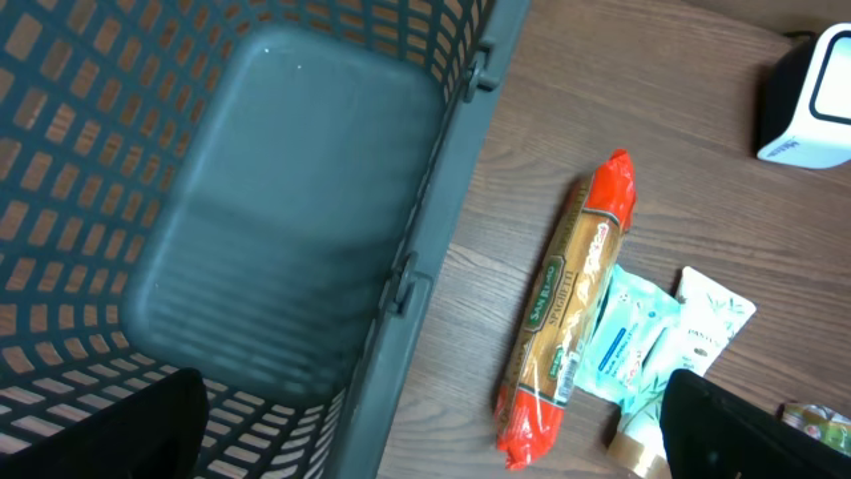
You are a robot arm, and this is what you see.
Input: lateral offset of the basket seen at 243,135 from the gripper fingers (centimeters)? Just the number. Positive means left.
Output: 19.0
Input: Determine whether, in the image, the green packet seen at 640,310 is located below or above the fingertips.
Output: above
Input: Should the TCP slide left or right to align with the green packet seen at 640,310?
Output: right
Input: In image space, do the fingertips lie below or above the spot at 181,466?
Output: above
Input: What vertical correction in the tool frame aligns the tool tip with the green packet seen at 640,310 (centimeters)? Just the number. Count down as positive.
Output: 17.6
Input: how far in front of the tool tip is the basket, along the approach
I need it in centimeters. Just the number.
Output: 37.4
